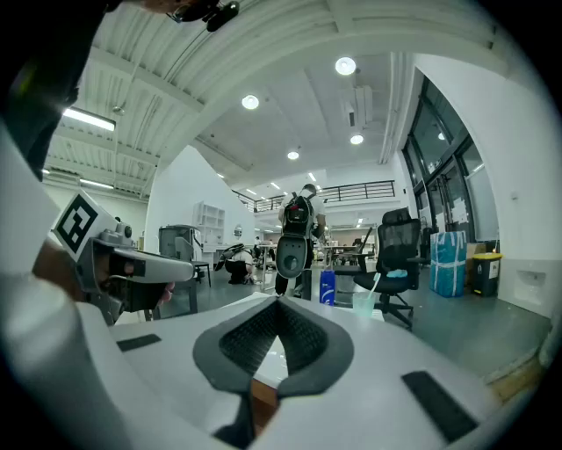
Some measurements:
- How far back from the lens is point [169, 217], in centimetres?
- About 237.7 centimetres.
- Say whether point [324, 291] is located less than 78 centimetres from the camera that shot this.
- Yes.
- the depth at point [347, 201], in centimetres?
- Its depth is about 503.9 centimetres.
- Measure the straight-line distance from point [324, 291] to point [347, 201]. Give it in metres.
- Around 5.449 metres, point to point.
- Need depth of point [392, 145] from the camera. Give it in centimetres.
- 352.2 centimetres or so.
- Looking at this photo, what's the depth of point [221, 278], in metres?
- Looks like 2.600 metres.
